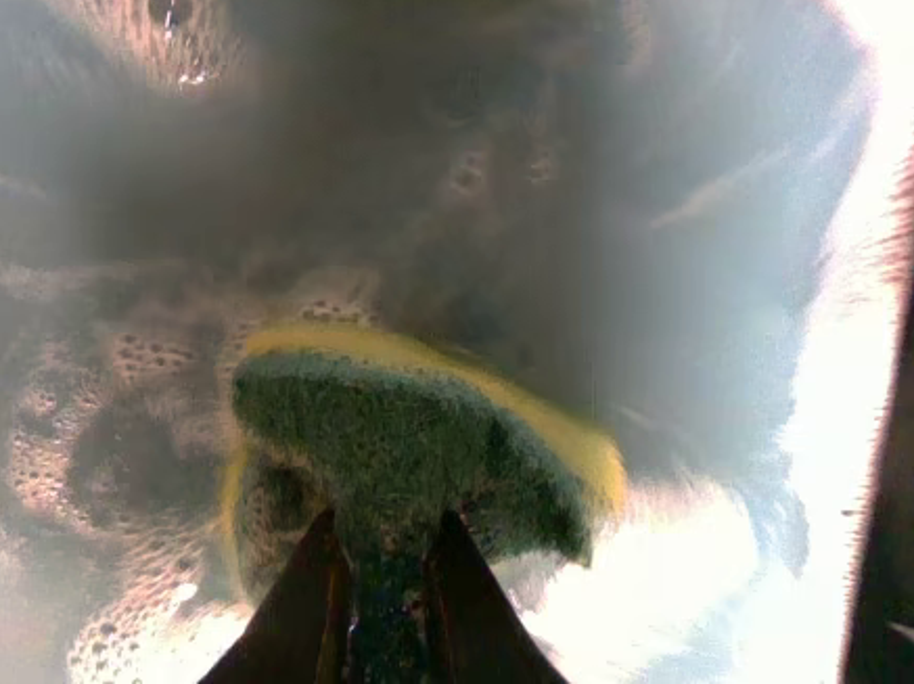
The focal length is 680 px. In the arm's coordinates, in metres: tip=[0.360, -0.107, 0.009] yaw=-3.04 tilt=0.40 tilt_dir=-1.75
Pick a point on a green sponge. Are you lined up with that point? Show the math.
Green sponge: pixel (396, 436)
Where the gripper would land: (375, 532)
Error right in the picture ≈ 0.002 m
Error up in the picture ≈ 0.016 m
Picture right, in the arm's axes = (cos(yaw), sin(yaw)) = (cos(-3.04), sin(-3.04)) = (-0.995, -0.101)
Picture up, in the arm's axes = (-sin(yaw), cos(yaw)) = (0.101, -0.995)
Move = error right · picture right + error up · picture up = 0.002 · (-0.995, -0.101) + 0.016 · (0.101, -0.995) = (0.000, -0.016) m
New position = tip + move = (0.360, -0.107) + (0.000, -0.016) = (0.360, -0.123) m
Distance to move = √(0.000² + (-0.016)²) = 0.016 m
Lined up (within 0.02 m)? 0.016 < 0.02, so yes
